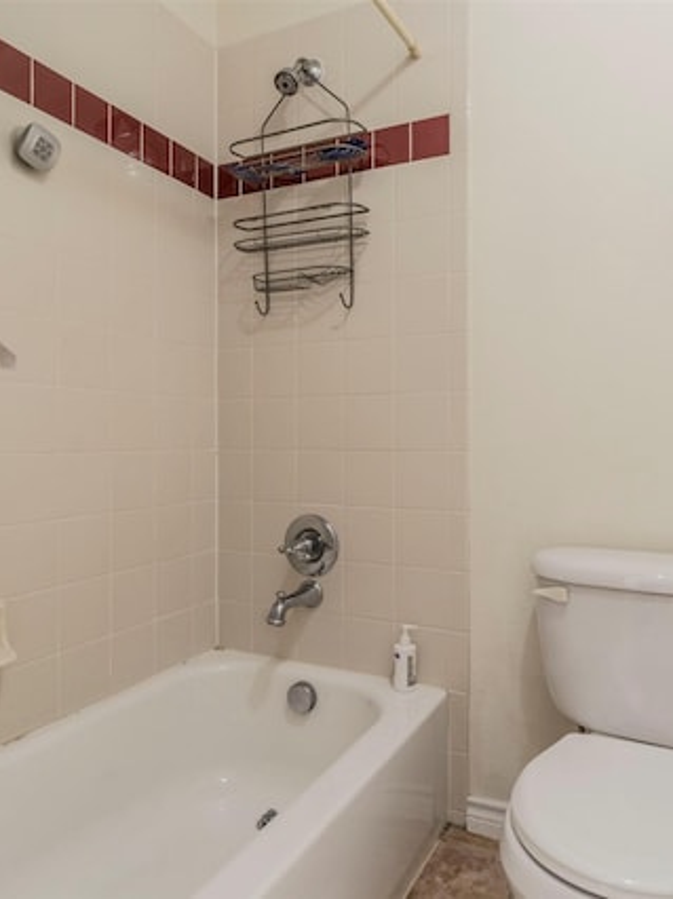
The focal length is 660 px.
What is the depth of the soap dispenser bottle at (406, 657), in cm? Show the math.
Edges: (405, 624), (405, 690)
Actual size ≈ 16.2 cm
Apparent size = 690 - 624 = 66 px
Depth = focal length * actual size / apparent size = 660 * 16.2 / 66 = 162.0 cm
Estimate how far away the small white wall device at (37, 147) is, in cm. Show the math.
Edges: (18, 137), (57, 162)
Actual size ≈ 9.2 cm
Apparent size = sqrt((57 - 18)^2 + (162 - 137)^2) = 46 px
Depth = focal length * actual size / apparent size = 660 * 9.2 / 46 = 132.0 cm
